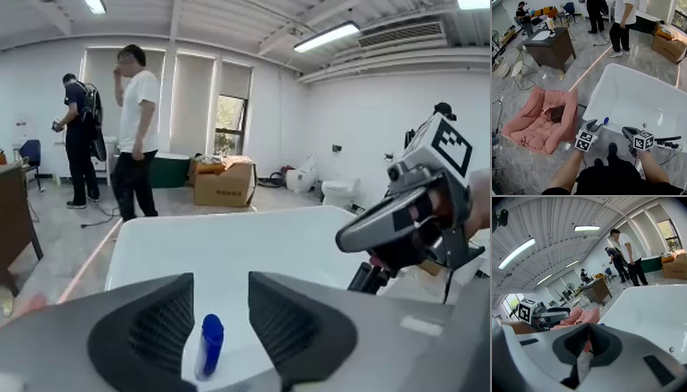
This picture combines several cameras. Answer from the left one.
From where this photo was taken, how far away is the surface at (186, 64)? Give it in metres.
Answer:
2.916 metres
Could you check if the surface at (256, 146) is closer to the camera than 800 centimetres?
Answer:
yep
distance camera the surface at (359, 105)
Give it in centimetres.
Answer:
303.0 centimetres
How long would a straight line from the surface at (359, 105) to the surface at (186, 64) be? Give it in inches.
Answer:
137.5 inches
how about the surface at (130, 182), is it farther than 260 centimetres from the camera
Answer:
nope
